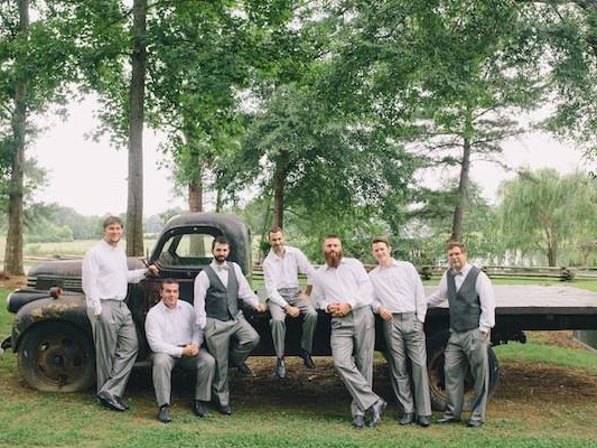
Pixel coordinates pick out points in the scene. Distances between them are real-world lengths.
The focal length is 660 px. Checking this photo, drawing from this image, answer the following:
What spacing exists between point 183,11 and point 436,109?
5343 mm

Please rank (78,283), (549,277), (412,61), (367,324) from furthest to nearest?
(549,277)
(412,61)
(78,283)
(367,324)

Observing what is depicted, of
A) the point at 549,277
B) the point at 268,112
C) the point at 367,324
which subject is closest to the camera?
the point at 367,324

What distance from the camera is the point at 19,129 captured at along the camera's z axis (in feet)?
62.5

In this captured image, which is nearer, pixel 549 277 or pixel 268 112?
pixel 268 112

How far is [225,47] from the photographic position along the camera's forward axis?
1318 cm

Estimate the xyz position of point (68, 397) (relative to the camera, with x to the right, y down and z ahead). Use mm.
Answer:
(-2507, 1889, 7207)

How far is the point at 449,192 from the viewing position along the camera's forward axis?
25518 mm

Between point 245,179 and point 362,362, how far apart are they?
53.3 feet

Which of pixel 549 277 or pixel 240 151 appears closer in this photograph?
pixel 240 151

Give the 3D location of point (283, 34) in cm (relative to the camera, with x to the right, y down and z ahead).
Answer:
(-31, -403, 1411)

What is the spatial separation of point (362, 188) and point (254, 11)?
1011 cm

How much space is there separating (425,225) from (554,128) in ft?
52.4

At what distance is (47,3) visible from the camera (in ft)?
50.2

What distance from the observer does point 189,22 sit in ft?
43.6

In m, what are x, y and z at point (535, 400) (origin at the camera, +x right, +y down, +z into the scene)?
(2.75, 2.04, 7.76)

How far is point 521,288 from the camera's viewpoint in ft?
32.1

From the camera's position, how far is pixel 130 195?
12864 mm

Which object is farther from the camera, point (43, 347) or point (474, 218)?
point (474, 218)

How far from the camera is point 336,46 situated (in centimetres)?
1222

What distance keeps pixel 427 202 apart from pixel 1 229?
43594 mm

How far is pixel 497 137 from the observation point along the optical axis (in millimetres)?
24944

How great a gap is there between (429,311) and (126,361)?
3.26 meters
